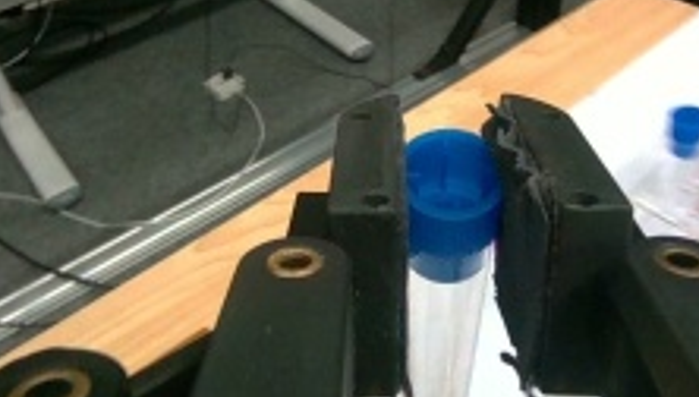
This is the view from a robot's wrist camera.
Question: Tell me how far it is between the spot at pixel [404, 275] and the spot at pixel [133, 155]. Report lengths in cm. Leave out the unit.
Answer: 146.4

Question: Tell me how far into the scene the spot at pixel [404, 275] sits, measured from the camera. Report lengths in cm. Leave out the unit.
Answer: 8.0

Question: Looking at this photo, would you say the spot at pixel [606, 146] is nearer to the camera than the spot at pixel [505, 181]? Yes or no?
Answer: no

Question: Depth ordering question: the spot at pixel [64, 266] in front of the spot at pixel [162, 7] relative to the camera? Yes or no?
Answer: yes

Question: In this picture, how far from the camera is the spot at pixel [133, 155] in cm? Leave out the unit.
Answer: 146.6

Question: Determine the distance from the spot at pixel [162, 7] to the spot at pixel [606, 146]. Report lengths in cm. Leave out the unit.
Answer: 169.3

